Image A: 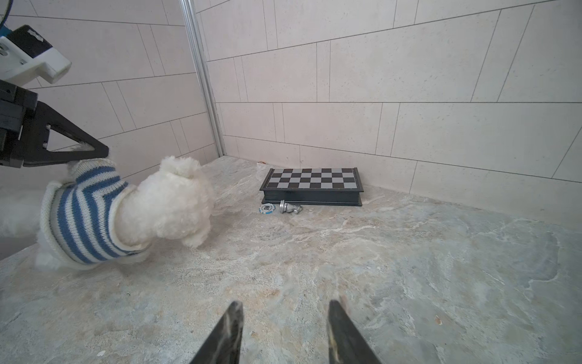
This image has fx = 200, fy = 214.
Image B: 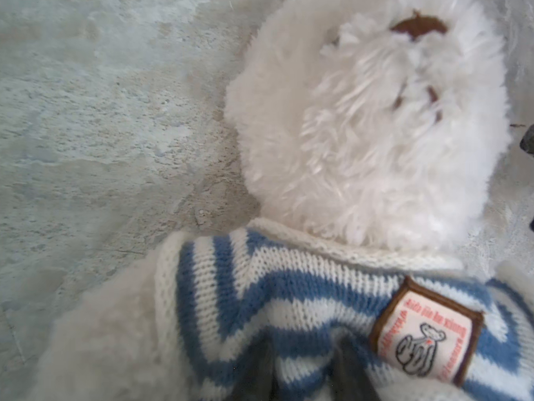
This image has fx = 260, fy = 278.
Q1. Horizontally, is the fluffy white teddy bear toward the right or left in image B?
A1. right

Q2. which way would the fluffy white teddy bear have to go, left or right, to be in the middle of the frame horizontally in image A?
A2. right

